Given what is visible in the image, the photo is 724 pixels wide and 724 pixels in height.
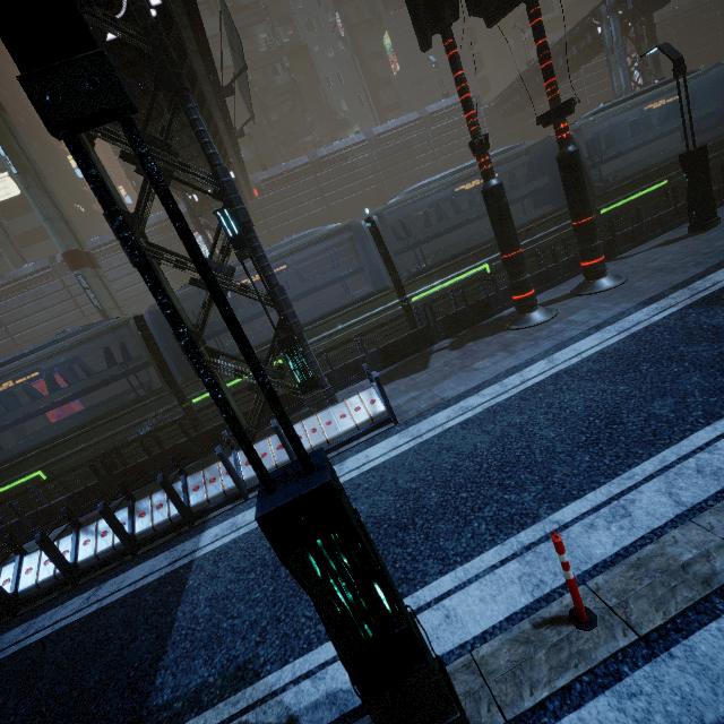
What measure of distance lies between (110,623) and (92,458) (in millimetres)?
7875

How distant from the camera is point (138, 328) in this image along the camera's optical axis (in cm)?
1173

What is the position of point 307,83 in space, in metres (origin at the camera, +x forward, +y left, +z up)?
(47.41, 7.19, 36.52)

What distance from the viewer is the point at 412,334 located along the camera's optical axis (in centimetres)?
1184

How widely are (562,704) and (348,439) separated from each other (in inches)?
218

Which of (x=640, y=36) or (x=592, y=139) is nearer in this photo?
(x=592, y=139)

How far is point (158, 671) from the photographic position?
4.48 meters

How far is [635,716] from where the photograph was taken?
99.0 inches

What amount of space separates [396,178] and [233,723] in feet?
127

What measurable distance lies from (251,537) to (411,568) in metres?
3.18

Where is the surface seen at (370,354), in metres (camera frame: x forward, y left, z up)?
(11.67, -0.27, 0.24)

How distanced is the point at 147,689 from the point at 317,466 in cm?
444

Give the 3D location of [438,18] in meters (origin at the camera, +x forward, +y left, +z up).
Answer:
(8.48, -1.79, 8.05)

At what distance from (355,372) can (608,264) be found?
951cm

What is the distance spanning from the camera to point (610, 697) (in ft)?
8.77

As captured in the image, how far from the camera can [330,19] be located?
42.8 meters

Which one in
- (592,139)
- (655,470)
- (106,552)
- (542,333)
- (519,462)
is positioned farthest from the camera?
(592,139)

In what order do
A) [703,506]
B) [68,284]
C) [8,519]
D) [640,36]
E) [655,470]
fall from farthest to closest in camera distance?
[68,284] > [640,36] > [8,519] > [655,470] > [703,506]

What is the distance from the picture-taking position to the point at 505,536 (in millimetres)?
4246

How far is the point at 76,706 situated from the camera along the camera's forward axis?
14.8 ft

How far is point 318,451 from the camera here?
8.06 ft

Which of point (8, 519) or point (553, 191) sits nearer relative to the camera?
point (8, 519)

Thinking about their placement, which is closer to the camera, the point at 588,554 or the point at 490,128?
the point at 588,554
